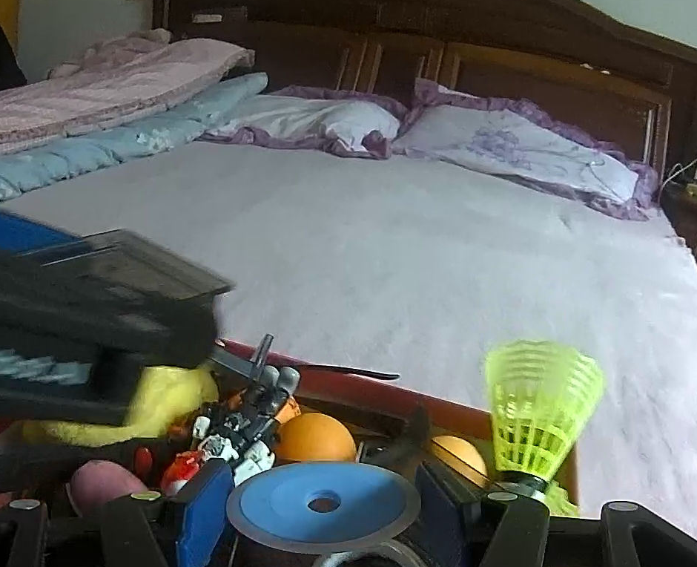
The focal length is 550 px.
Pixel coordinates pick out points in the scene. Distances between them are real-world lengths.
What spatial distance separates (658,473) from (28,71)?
9.250 ft

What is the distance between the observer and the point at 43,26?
2.104 m

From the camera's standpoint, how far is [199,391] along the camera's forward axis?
0.772 feet

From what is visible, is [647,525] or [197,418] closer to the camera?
[647,525]

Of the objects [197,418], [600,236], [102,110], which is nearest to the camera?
[197,418]

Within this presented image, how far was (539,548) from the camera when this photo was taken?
73mm

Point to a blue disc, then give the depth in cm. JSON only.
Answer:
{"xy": [323, 502], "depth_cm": 13.3}

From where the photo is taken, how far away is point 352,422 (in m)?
0.274

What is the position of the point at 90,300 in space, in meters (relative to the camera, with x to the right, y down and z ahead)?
(-0.045, 0.002, 0.090)

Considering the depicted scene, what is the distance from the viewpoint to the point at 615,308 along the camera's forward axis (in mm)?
683

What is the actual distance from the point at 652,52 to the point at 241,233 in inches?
59.50

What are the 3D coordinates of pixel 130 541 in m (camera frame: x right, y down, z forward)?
(-0.033, 0.039, 0.072)

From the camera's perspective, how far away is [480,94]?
1627 mm

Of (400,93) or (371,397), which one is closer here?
(371,397)

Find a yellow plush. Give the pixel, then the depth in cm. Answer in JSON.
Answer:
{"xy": [171, 398], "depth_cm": 22.1}

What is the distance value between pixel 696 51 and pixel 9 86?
8.854ft

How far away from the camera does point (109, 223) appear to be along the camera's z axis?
754 mm

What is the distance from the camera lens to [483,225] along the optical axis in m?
0.934

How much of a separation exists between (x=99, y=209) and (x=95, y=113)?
0.433m
